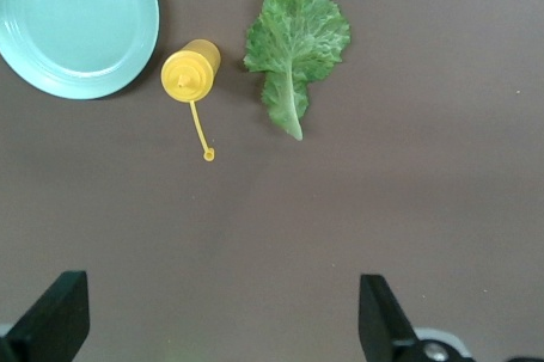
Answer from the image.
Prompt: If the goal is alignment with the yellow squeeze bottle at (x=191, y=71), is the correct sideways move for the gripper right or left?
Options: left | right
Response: left

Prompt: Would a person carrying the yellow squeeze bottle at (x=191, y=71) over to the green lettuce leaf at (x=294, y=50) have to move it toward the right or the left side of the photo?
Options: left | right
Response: right

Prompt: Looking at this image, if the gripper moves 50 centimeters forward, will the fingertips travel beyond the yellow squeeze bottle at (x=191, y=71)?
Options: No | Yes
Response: Yes

